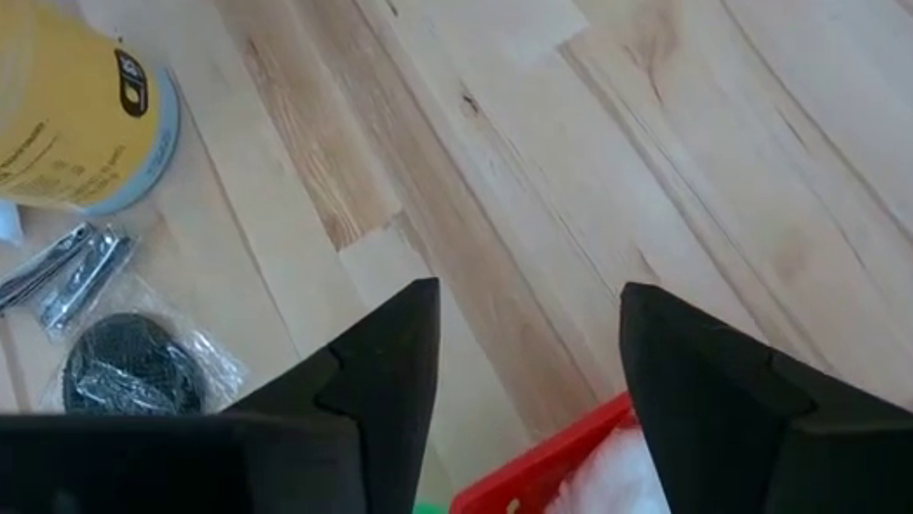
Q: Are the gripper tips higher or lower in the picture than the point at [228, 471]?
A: Higher.
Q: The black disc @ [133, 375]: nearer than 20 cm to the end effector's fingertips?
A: Nope.
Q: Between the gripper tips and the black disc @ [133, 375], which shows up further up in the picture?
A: The gripper tips.
